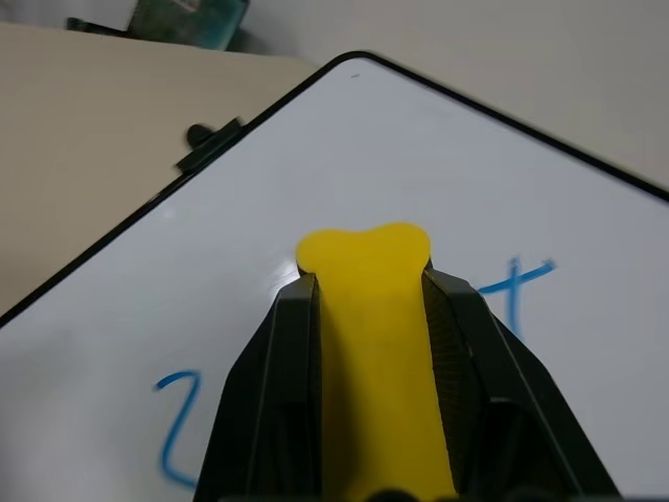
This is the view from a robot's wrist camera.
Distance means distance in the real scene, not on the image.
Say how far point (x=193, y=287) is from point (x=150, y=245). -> About 27 mm
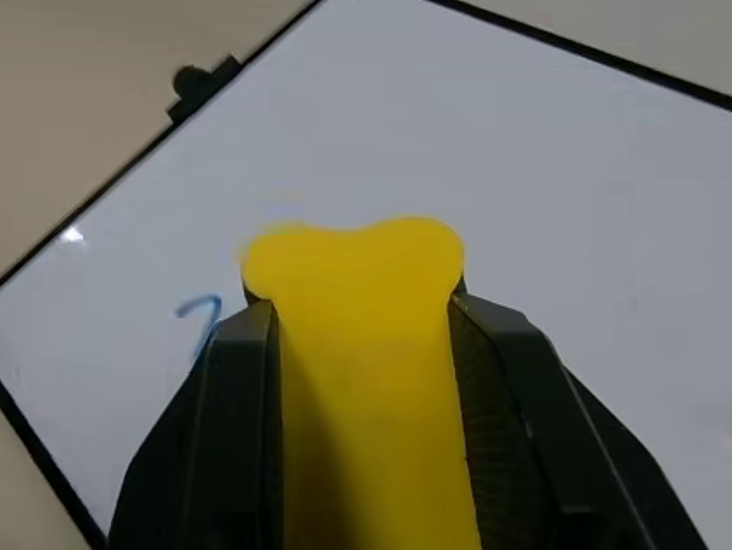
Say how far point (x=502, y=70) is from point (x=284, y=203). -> About 86 mm
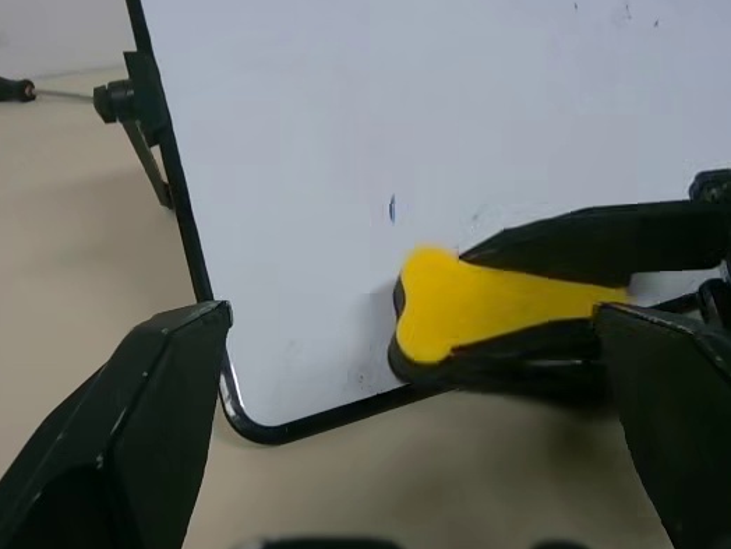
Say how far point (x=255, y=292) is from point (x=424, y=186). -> About 68 mm
